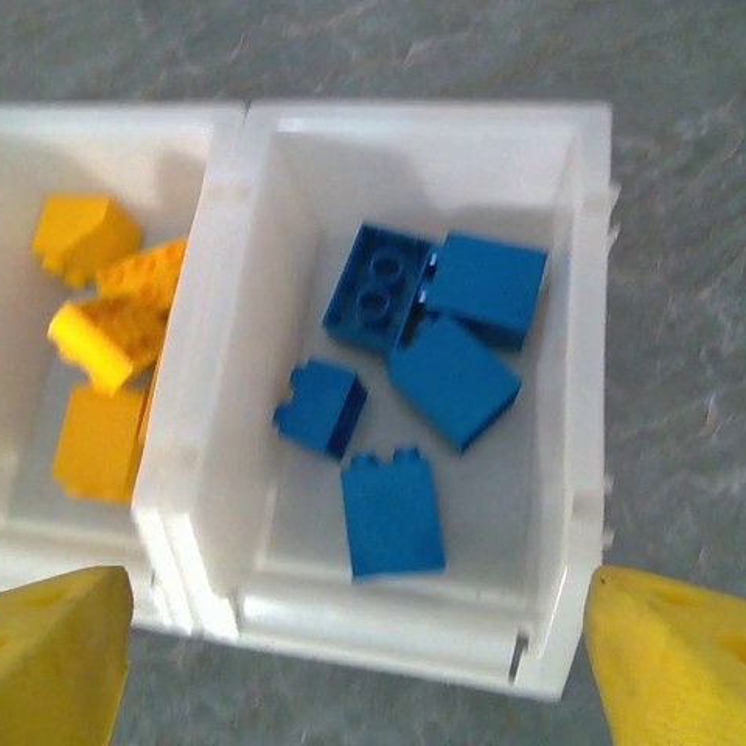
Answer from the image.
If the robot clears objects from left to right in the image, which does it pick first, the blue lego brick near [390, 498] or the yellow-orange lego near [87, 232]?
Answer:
The yellow-orange lego
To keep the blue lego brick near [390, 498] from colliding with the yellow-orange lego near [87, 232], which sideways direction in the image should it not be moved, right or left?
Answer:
Left
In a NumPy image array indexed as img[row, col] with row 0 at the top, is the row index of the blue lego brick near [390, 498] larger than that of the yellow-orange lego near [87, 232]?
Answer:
Yes
